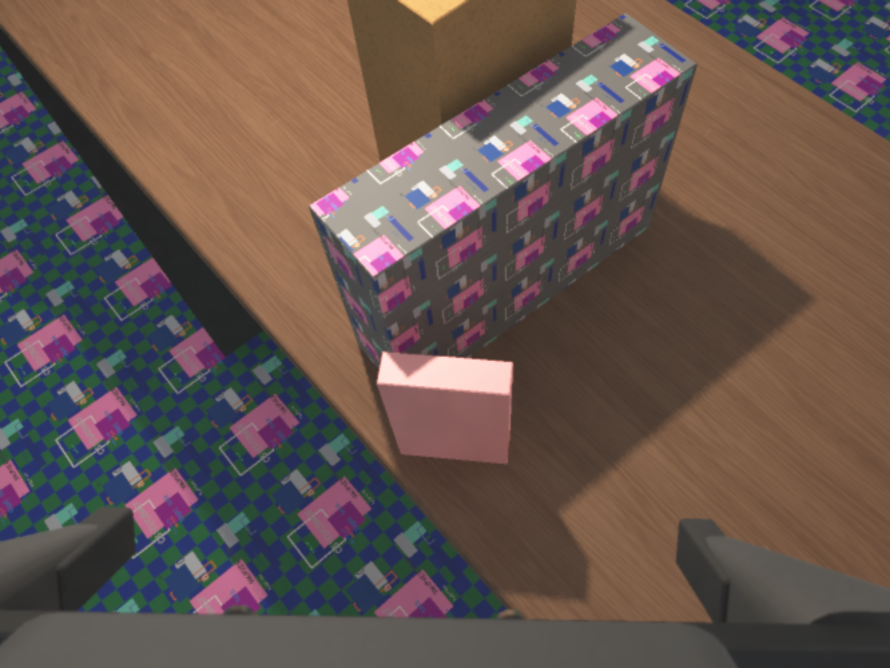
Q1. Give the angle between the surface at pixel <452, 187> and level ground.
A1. roughly 0°

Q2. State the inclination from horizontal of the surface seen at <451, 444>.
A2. roughly 90°

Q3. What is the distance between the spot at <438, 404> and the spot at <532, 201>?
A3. roughly 5.3in

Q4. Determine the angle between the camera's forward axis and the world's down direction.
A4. roughly 30°

